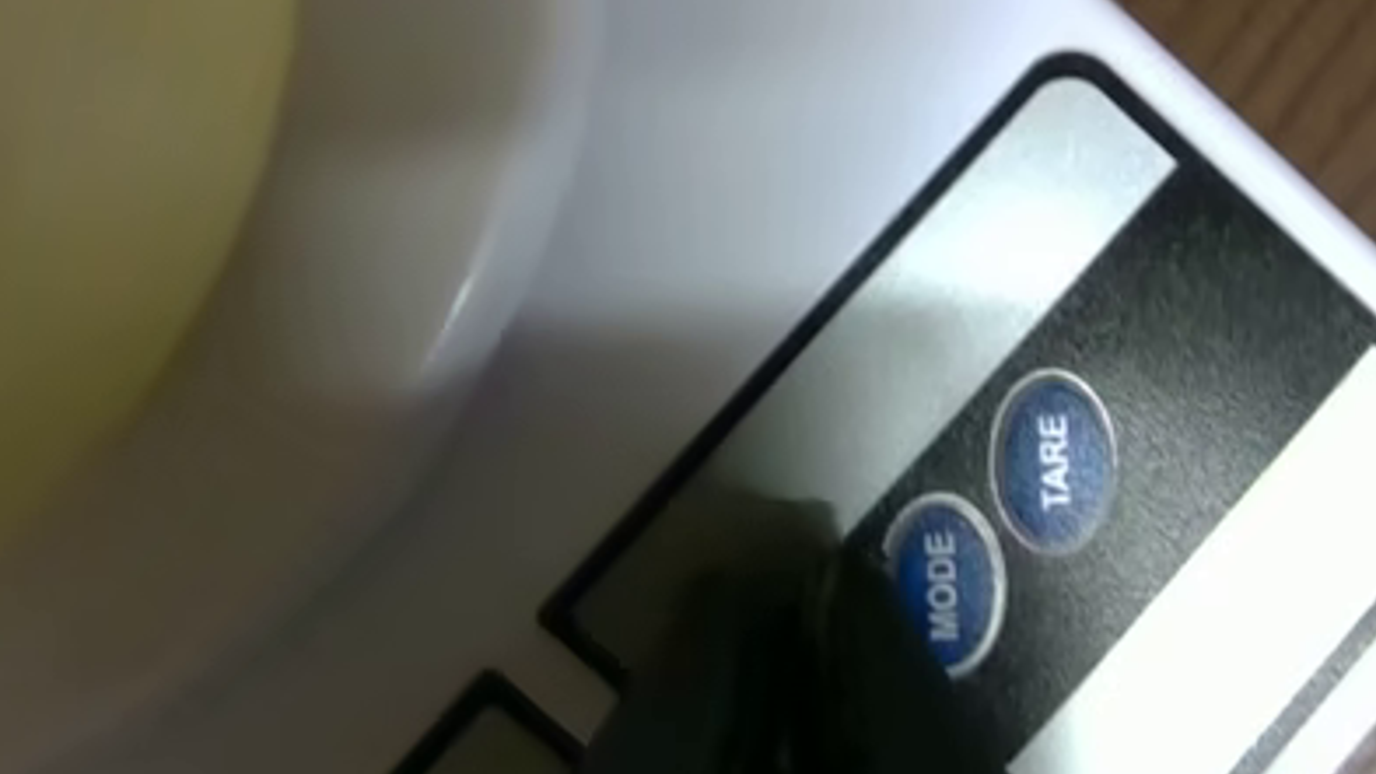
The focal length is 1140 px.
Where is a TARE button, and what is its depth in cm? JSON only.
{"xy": [1055, 467], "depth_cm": 9.8}
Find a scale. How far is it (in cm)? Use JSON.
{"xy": [901, 271], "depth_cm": 9.8}
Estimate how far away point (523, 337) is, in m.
0.097
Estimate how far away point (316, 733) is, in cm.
9.4
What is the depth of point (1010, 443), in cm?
9.8
